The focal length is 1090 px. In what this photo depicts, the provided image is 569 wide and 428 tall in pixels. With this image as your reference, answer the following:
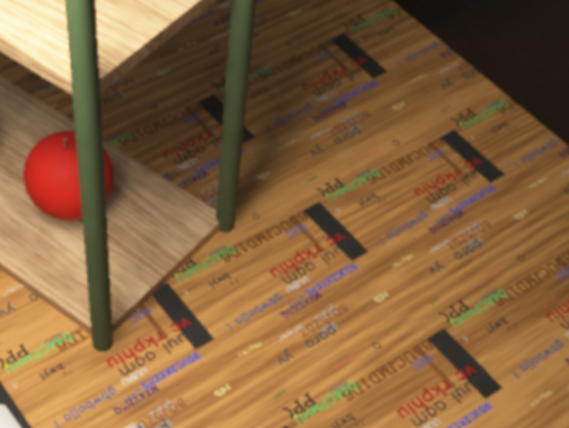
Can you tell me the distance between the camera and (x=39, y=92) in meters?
1.118

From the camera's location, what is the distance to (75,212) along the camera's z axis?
96.1 centimetres

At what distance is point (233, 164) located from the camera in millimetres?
950

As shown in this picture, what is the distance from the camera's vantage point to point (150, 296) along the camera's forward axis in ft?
3.160

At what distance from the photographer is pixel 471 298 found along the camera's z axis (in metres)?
0.999

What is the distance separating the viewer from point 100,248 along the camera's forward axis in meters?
0.814

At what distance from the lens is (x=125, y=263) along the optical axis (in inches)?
38.21

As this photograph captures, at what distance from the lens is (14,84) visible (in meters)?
1.105
